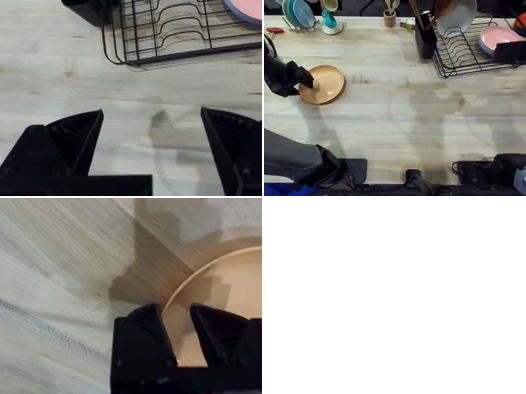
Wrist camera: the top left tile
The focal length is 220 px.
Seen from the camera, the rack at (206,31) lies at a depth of 43.9 cm.
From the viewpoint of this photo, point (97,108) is 47.7 cm away.
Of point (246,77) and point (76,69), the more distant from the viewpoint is point (76,69).
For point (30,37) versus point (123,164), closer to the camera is point (123,164).
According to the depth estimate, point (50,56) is 51.1 cm from the camera.
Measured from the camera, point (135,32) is 46.8 cm away.
